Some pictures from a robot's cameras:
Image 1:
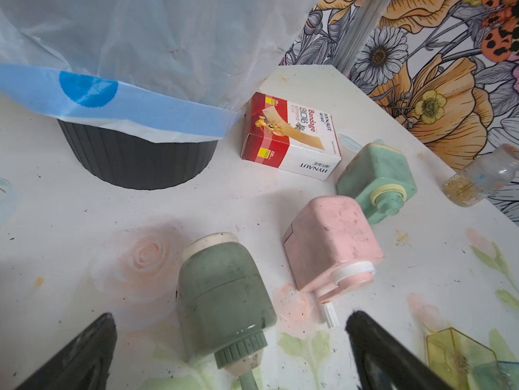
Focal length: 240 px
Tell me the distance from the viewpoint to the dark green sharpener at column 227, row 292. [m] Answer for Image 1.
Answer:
0.148
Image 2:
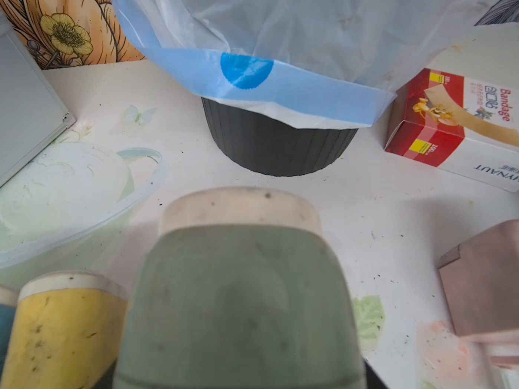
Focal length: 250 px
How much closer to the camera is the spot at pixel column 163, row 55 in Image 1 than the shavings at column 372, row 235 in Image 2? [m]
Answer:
0.106
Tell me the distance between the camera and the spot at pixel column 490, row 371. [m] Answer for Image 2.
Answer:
0.198
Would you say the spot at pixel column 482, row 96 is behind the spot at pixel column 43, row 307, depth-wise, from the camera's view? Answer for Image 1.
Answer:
yes
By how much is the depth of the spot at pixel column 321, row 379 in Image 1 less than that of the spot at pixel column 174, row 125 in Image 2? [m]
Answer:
0.101
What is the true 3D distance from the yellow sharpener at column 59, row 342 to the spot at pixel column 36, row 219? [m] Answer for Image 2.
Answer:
0.184
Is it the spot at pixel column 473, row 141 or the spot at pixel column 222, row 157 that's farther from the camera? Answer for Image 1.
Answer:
spot at pixel column 473, row 141
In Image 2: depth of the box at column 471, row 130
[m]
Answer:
0.267
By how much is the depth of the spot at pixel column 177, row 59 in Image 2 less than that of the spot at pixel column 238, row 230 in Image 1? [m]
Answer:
0.118
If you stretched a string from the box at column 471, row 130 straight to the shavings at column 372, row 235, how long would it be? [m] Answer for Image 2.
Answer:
0.143
